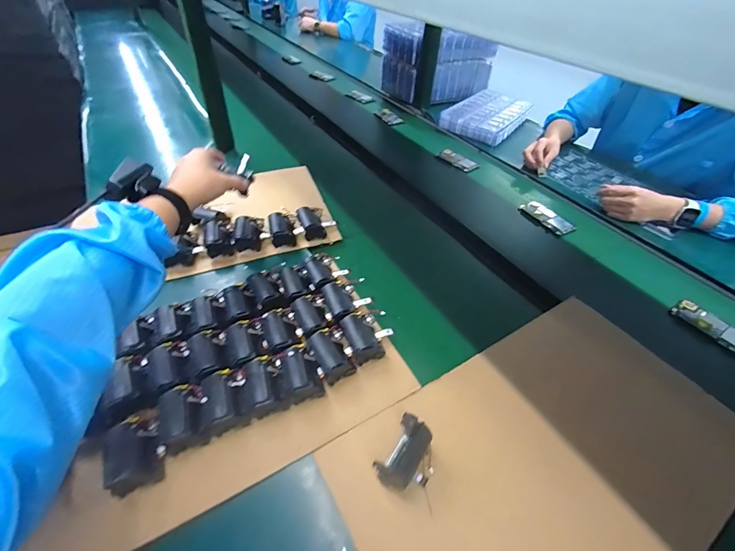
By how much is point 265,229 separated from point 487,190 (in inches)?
22.70

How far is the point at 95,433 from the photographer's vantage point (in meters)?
0.396

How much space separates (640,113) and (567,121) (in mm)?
183

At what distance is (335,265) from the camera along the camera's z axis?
2.002ft

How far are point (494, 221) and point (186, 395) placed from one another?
2.514ft

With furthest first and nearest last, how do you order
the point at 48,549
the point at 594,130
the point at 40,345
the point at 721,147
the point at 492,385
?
the point at 594,130 → the point at 721,147 → the point at 492,385 → the point at 48,549 → the point at 40,345

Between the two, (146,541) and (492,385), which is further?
(492,385)

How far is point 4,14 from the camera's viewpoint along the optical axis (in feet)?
3.687

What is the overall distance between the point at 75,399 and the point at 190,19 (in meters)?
0.769

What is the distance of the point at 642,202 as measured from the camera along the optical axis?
761 mm

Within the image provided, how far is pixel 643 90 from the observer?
905mm

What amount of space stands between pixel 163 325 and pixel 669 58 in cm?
57.1

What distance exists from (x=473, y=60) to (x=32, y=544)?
1563mm

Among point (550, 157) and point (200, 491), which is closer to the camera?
point (200, 491)

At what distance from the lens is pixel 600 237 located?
2.664ft

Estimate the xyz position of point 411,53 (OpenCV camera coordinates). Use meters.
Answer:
(0.144, -0.728, 1.115)

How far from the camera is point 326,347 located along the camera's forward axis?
467 mm

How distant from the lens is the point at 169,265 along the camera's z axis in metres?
0.625

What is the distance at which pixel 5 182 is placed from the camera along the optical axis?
1417 millimetres

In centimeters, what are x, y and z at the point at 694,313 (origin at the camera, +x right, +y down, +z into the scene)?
(58.1, 6.8, 60.5)

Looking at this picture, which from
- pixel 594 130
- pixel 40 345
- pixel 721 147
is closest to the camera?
pixel 40 345

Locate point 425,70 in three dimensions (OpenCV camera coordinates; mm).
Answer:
(192, -679, 1124)

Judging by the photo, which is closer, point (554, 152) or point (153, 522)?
point (153, 522)
